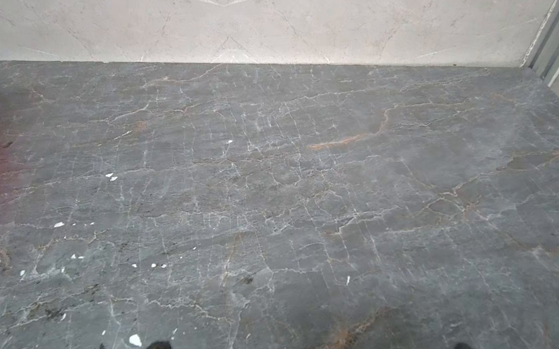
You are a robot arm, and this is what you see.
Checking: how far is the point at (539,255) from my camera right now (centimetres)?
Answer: 17.6 centimetres.
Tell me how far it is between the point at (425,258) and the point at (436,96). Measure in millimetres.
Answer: It's about 212 millimetres.
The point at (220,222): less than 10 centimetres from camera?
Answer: No.
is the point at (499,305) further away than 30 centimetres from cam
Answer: No.
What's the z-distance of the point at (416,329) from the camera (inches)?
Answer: Its depth is about 6.1 inches.
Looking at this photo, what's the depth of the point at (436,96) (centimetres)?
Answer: It's roughly 32.0 centimetres from the lens.
